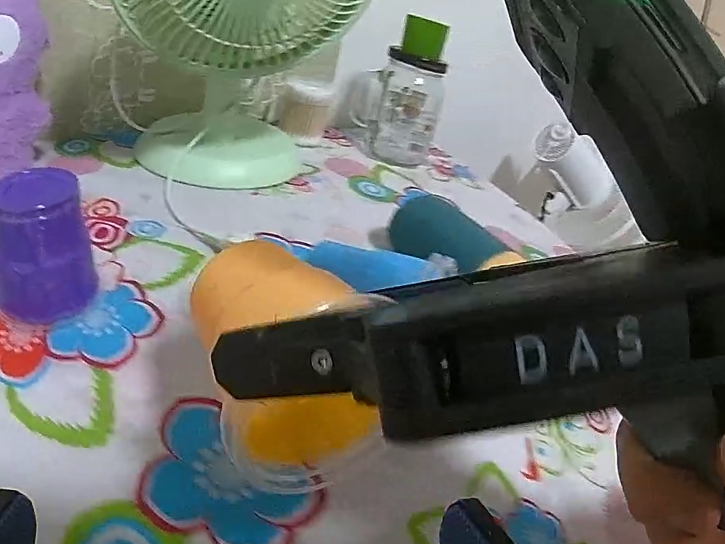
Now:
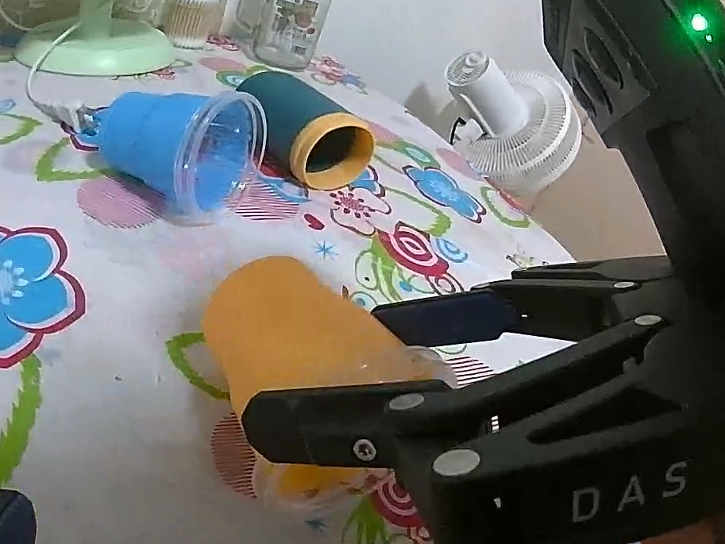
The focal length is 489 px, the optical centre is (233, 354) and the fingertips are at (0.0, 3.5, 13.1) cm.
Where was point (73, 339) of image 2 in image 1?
[327, 534]
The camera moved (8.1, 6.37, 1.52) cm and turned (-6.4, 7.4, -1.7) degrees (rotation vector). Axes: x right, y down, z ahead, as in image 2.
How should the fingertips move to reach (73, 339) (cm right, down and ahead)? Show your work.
In image 1: (327, 534)
Lens distortion: small
Corrected for the turn = (327, 534) rotated by (6.4, -7.4, 1.7) degrees = (256, 474)
Parallax in x = 256 - 73 = 183 px
Pixels from centre = 256 - 233 = 23 px
Depth = (focal length · move right - pixels from centre · move ahead) / parallax = (489 · 8.1 - 23 · 1.52) / 183 = (3960.9 - 34.96) / 183 = 3925.94 / 183 = 21.5 cm
Right of the camera ≈ -7.3 cm
Down from the camera ≈ -0.7 cm
Offset = (right, down, depth) - fingertips = (-7.3, -0.7, 21.5) - (0.0, 3.5, 13.1) = (-7.3, -4.2, 8.4) cm
Would closing now pinch that exact spot? no
